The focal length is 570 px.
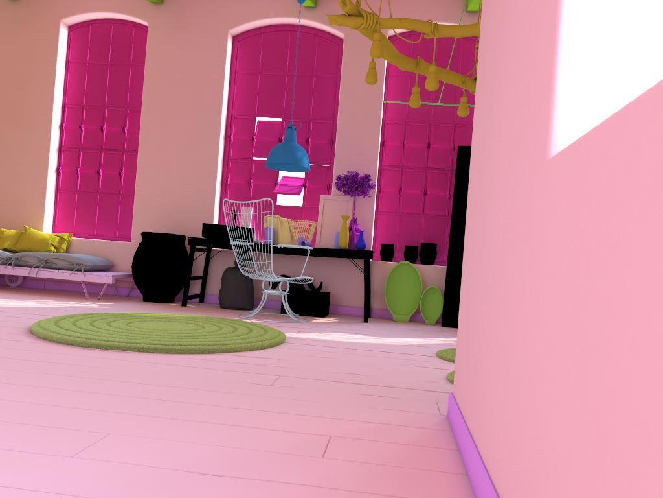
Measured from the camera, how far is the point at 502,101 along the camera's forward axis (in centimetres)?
185

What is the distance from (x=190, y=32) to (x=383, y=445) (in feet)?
22.1

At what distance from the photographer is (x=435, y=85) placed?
13.4 feet

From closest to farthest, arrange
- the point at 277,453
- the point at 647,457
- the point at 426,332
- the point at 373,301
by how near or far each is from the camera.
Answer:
the point at 647,457 → the point at 277,453 → the point at 426,332 → the point at 373,301

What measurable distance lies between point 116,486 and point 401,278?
5667 mm

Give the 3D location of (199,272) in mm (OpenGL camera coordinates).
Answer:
(-1698, -219, -7399)

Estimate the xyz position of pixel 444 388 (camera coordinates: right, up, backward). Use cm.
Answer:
(63, -75, -322)

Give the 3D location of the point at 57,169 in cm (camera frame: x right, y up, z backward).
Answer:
(-375, 118, -785)

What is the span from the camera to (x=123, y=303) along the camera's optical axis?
21.6 ft

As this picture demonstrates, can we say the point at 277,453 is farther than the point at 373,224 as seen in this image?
No

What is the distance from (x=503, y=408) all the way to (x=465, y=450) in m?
0.58

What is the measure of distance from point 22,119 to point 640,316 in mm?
8547

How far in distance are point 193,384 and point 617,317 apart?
2.40 meters

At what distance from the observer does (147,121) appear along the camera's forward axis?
7511 millimetres

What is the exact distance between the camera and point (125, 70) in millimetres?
7785

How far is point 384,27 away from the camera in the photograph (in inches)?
163

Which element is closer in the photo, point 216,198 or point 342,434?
point 342,434

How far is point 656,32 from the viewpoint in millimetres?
1202

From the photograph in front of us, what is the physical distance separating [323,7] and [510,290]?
6.65 metres

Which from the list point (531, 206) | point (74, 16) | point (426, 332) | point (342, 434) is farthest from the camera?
point (74, 16)

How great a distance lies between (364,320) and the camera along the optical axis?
21.2ft

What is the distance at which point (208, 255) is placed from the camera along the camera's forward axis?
731 cm

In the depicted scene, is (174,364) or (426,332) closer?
(174,364)
